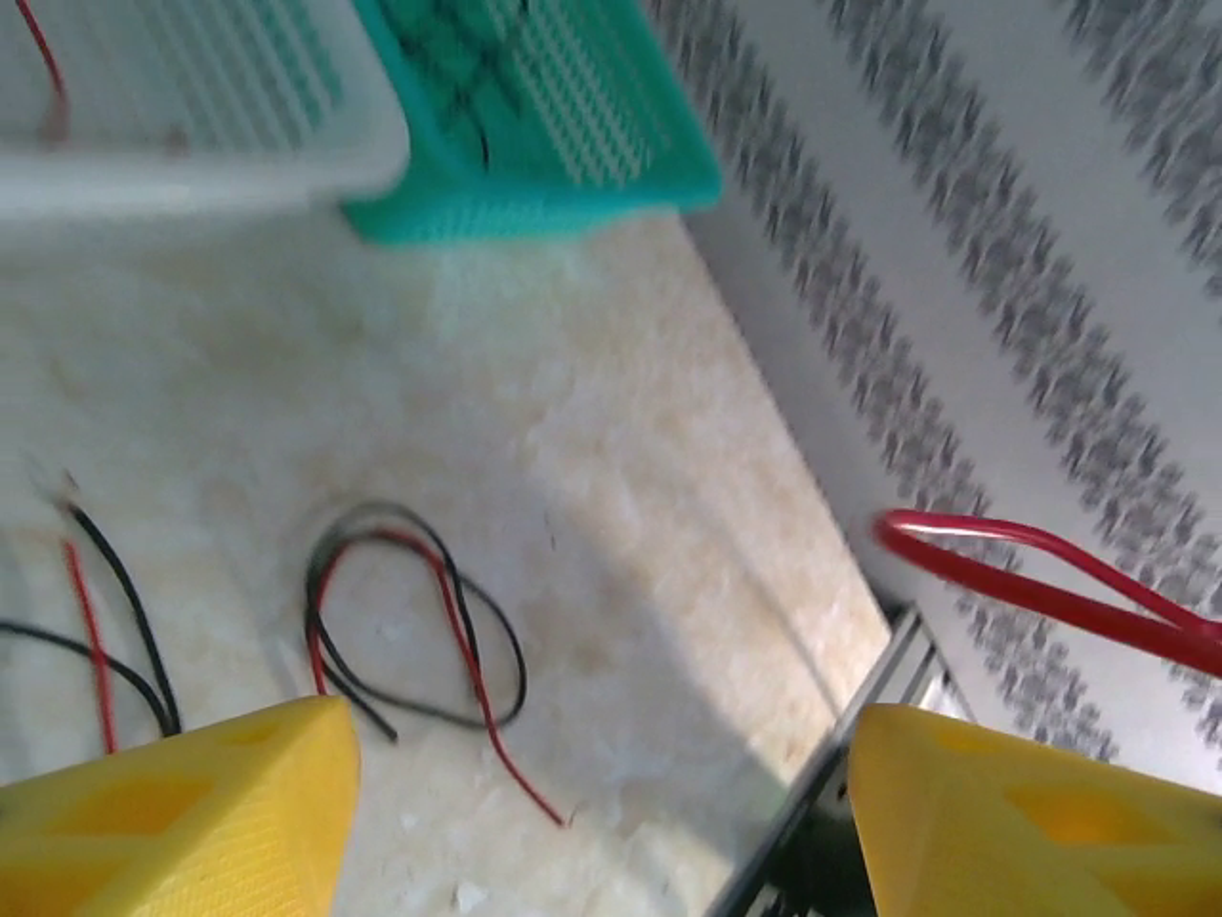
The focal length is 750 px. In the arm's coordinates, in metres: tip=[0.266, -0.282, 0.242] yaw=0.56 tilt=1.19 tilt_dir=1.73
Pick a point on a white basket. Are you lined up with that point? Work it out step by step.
White basket: pixel (210, 106)
Spot straight below the gripper: (94, 852)
Error right in the image ≈ -0.060 m (measured parallel to the ground, though from here the point appears right of the landing spot)
Error up in the image ≈ 0.290 m
Image right, in the arm's axes = (cos(yaw), sin(yaw)) = (cos(0.56), sin(0.56)) = (0.847, 0.531)
Image up, in the arm's axes = (-sin(yaw), cos(yaw)) = (-0.531, 0.847)
Move = error right × image right + error up × image up = -0.060 × (0.847, 0.531) + 0.290 × (-0.531, 0.847) = (-0.205, 0.214) m
Goal = tip + move = (0.266, -0.282) + (-0.205, 0.214) = (0.061, -0.068) m
Length of the move = √((-0.205)² + 0.214²) = 0.296 m
Lined up (within 0.02 m)? 0.296 ≥ 0.02, so no
